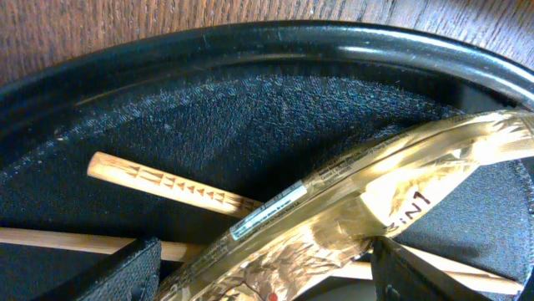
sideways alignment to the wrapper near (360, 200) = Right: 28 millimetres.
